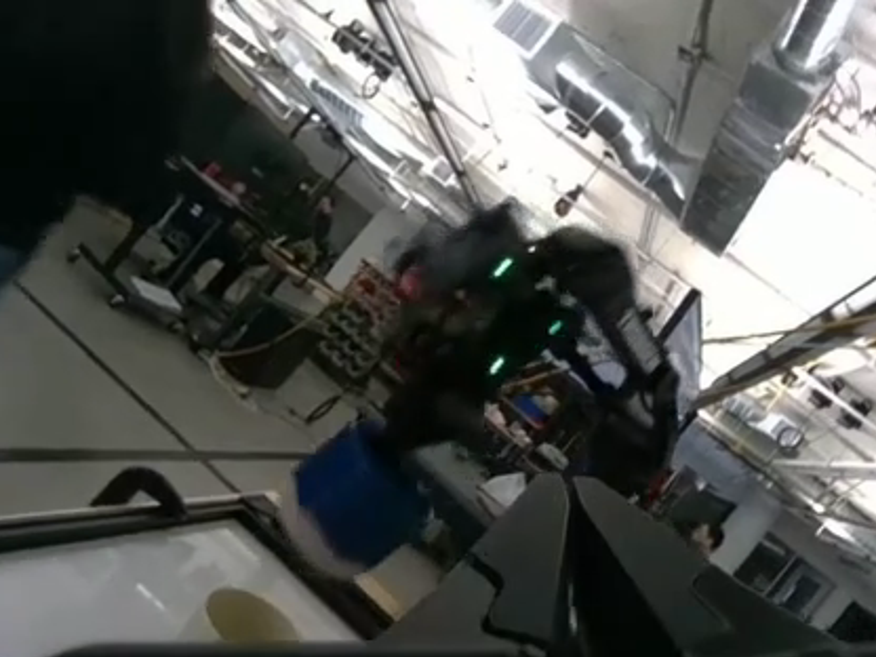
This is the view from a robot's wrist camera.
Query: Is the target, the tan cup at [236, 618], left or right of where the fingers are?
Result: The answer is left.
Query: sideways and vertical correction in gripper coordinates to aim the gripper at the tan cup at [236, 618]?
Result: You'd move 18.3 cm left and 23.1 cm down.
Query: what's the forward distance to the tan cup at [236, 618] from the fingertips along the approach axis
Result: The tan cup at [236, 618]: 25.8 cm.
